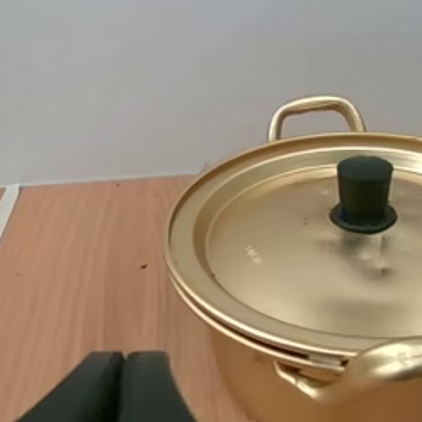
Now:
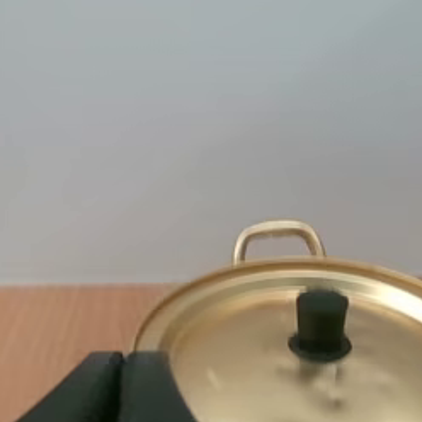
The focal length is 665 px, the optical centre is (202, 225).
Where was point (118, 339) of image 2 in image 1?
[152, 230]
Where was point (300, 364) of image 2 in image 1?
[343, 237]
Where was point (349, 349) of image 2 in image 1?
[395, 219]
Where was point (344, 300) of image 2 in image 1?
[387, 168]
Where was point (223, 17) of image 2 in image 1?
out of view
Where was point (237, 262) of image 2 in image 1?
[272, 141]
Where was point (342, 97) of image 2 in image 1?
out of view
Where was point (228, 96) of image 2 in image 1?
out of view
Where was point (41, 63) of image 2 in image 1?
out of view
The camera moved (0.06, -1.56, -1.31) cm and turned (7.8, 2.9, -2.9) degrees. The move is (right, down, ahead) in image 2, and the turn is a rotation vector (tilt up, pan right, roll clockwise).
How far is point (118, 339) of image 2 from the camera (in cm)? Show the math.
Same point in image 1: (152, 230)
Lens distortion: small
Without the rotation = (152, 230) rotated by (-7.8, -2.9, 2.9) degrees = (115, 318)
Disparity in y = 318 - 339 = -21 px
Pixels from centre = 318 - 225 = 93 px
Depth = (focal length · move down - pixels from centre · move ahead) / disparity = (665 · (-1.56) - 93 · (-1.31)) / (-21) = (-1037.4 - (-121.83)) / (-21) = -915.57 / (-21) = 43.6 cm
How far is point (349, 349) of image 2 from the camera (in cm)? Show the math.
Same point in image 1: (395, 219)
Lens distortion: small
Without the rotation = (395, 219) rotated by (-7.8, -2.9, 2.9) degrees = (358, 318)
Disparity in y = 318 - 349 = -31 px
Pixels from centre = 318 - 225 = 93 px
Depth = (focal length · move down - pixels from centre · move ahead) / disparity = (665 · (-1.56) - 93 · (-1.31)) / (-31) = (-1037.4 - (-121.83)) / (-31) = -915.57 / (-31) = 29.5 cm
